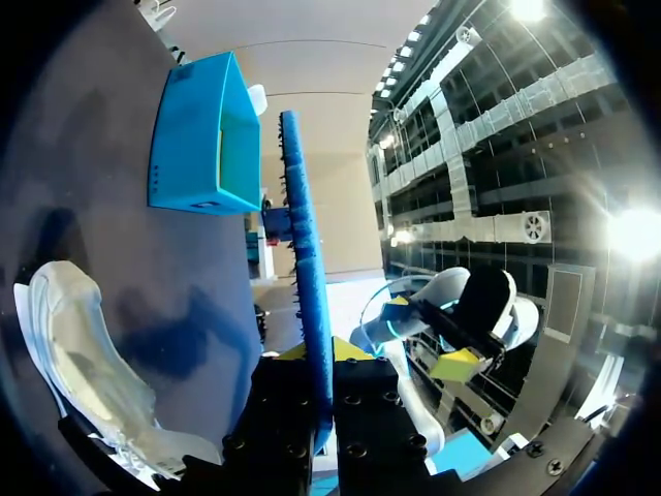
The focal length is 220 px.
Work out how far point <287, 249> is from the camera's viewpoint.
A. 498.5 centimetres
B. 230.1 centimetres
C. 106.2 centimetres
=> B
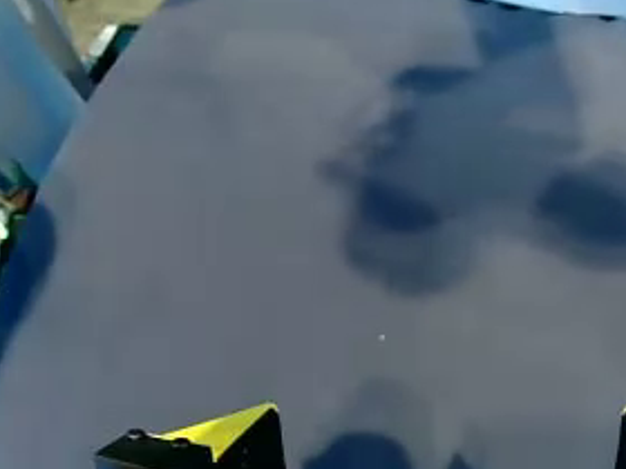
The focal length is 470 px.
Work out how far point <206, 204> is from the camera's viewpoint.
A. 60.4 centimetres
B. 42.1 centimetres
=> B
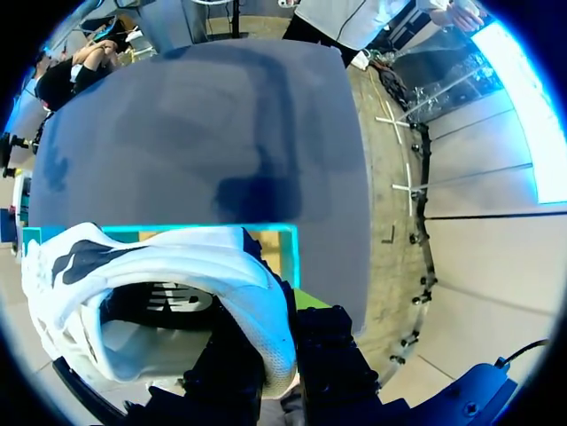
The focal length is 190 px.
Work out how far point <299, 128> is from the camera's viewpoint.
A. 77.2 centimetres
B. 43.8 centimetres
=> B
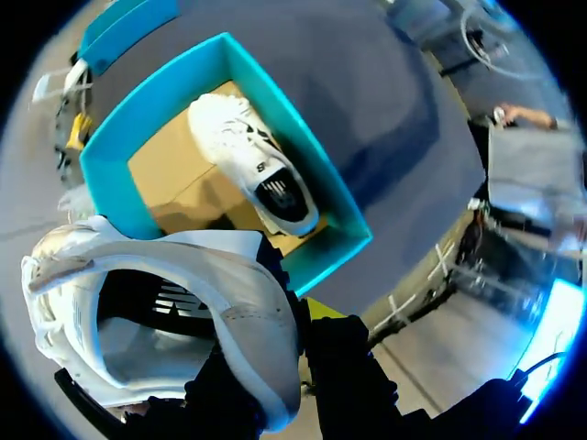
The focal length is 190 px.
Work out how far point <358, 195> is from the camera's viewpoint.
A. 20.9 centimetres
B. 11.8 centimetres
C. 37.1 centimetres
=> C
